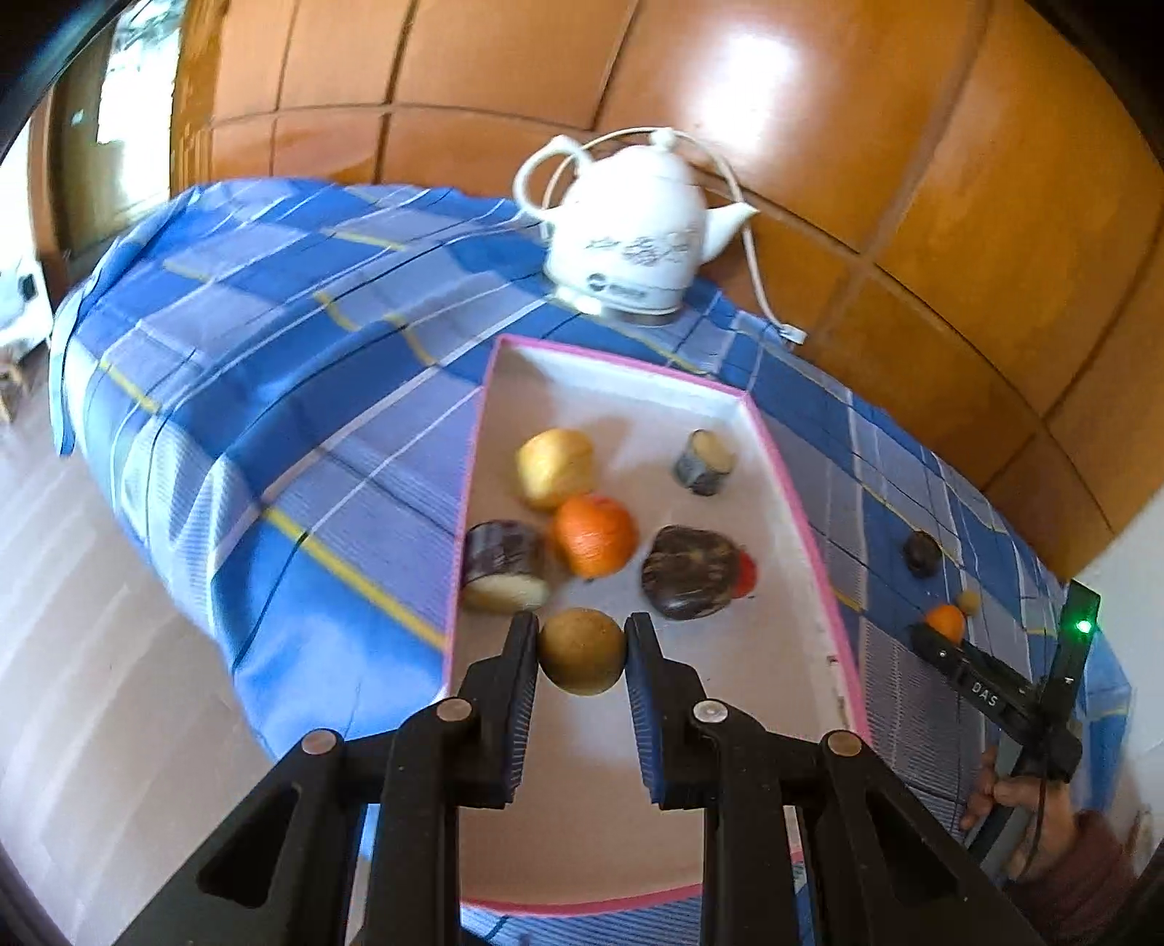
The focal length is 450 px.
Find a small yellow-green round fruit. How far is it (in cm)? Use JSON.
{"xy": [580, 642], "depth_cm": 10.4}
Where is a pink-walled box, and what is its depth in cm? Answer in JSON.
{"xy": [580, 842], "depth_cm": 13.4}
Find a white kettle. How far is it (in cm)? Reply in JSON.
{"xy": [636, 228], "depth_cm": 33.0}
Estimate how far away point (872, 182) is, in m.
0.333
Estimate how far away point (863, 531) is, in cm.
31.3
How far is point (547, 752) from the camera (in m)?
0.155
